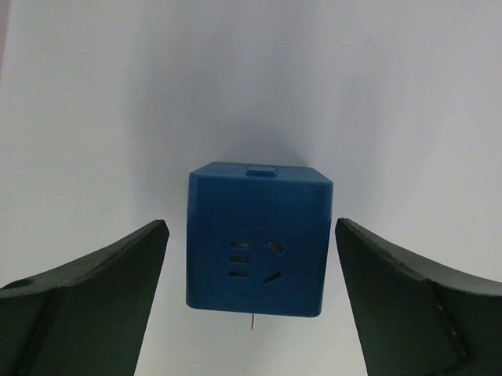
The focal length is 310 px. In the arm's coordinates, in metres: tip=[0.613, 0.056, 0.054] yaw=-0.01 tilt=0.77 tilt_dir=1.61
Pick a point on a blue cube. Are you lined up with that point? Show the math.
Blue cube: at (259, 225)
Where the gripper would land if lowered straight down: (249, 226)
Offset right in the image ≈ 0.006 m
Offset up in the image ≈ 0.007 m
Image right, in the arm's axes = (cos(yaw), sin(yaw)) = (cos(-0.01), sin(-0.01)) = (1.000, -0.010)
Image up, in the arm's axes = (-sin(yaw), cos(yaw)) = (0.010, 1.000)
Move = offset right × image right + offset up × image up = 0.006 × (1.000, -0.010) + 0.007 × (0.010, 1.000) = (0.006, 0.007) m
Target = tip + move = (0.613, 0.056) + (0.006, 0.007) = (0.619, 0.063) m
Length of the move = √(0.006² + 0.007²) = 0.009 m
Lined up (within 0.02 m)? 0.009 < 0.02, so yes
